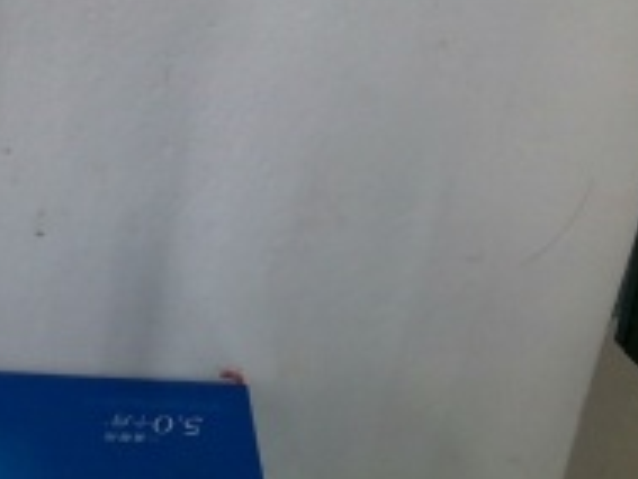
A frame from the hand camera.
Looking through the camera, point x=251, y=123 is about 25 cm away.
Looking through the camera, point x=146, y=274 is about 27 cm away.
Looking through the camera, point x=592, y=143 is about 28 cm away.
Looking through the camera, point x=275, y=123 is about 26 cm away.
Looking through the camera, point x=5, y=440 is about 23 cm away.
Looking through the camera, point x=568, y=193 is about 29 cm away.
